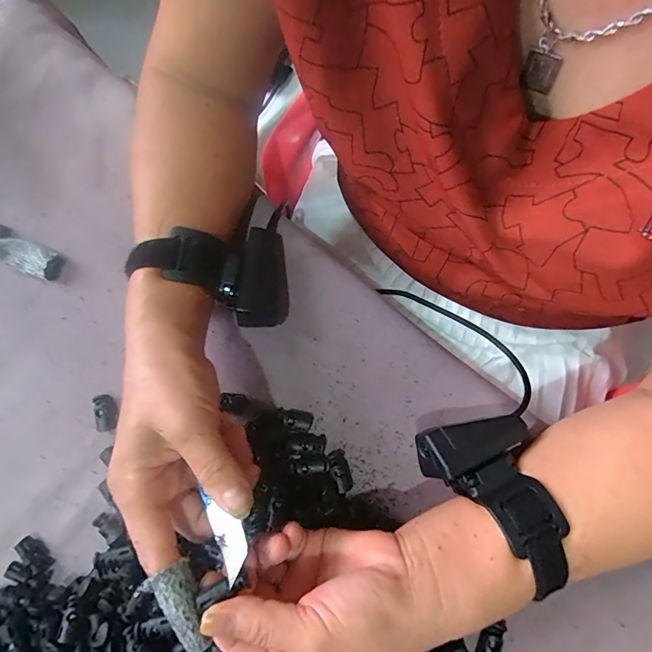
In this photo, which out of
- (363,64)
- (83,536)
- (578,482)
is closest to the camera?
(363,64)

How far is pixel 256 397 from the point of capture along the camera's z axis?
332 millimetres

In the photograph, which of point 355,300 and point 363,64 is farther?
point 355,300

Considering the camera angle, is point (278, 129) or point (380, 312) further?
point (278, 129)

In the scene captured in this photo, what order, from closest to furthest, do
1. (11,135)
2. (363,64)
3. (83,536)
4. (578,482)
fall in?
(363,64) < (578,482) < (83,536) < (11,135)

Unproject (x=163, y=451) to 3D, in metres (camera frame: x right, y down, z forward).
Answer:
(-0.090, 0.070, 0.243)

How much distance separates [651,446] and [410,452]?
144mm

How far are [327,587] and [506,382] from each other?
24.8cm

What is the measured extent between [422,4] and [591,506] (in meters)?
0.267

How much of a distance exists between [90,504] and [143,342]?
6.09 inches

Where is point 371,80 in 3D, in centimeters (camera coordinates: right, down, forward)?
(2.4, -12.9, 23.1)

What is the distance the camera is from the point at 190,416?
0.235 meters

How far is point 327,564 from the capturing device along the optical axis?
0.260 metres

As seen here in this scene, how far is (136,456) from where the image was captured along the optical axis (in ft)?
0.770

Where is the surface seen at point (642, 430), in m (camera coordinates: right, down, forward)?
(0.189, 0.063, 0.261)

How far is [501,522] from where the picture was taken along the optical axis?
247 mm

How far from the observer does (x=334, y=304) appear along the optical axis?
34.3 cm

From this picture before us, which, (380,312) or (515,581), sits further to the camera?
(380,312)

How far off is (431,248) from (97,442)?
292 millimetres

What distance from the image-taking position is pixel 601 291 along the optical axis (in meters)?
0.233

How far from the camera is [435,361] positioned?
33.1 cm

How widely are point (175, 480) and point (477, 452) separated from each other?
184 millimetres

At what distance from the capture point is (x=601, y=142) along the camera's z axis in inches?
8.11
